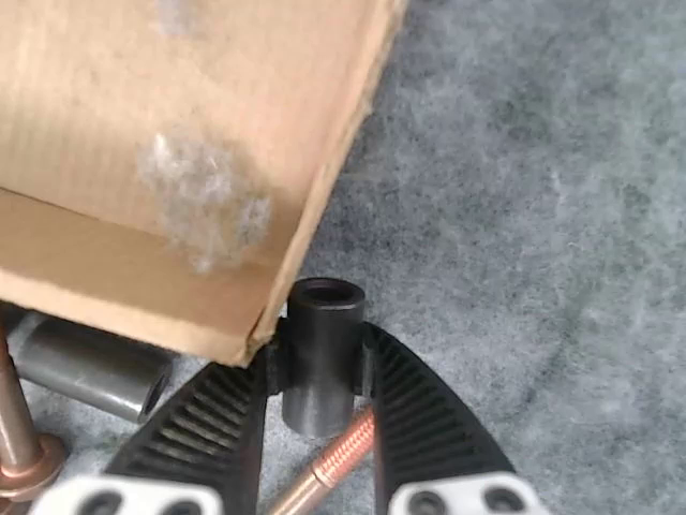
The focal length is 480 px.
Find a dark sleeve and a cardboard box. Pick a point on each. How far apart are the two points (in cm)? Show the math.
Dark sleeve: pixel (319, 370), depth: about 11.2 cm
Cardboard box: pixel (162, 269), depth: about 10.4 cm
Offset in the image plane: about 4.1 cm
Depth offset = 11.2 - 10.4 = 0.8 cm
Distance = sqrt(offset in the image plane^2 + depth offset^2) = sqrt(4.1^2 + 0.8^2) = 4.2 cm
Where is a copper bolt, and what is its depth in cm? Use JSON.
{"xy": [334, 460], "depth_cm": 13.4}
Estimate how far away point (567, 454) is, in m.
0.138
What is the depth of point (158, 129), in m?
0.119
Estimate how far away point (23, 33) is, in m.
0.118
